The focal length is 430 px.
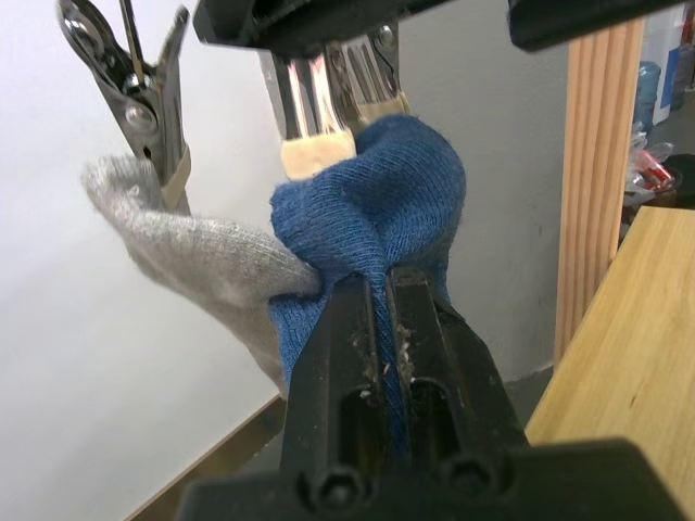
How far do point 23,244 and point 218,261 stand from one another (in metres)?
0.748

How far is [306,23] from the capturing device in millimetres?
88

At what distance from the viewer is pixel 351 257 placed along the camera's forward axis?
98mm

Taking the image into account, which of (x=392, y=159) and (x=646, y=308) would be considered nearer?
(x=392, y=159)

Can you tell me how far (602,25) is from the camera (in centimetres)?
7.9

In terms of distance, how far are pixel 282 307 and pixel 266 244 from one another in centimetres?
1.8

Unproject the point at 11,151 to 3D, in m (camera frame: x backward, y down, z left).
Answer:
(-0.616, -0.155, 0.506)

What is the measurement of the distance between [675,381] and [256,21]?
10.02 inches

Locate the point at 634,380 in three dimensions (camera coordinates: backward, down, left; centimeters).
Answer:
(-22.4, 6.5, -14.7)

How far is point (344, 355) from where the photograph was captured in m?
0.071

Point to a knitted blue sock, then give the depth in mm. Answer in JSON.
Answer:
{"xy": [375, 217], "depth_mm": 104}

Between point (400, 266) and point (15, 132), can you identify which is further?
point (15, 132)

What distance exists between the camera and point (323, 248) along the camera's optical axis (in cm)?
9.9

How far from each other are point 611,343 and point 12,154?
2.553 feet

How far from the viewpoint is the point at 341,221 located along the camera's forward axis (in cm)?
9.8

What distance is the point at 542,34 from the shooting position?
0.267ft

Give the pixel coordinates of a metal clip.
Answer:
(327, 99)

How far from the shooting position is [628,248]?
32.2cm

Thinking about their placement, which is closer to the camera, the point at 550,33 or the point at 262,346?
the point at 550,33
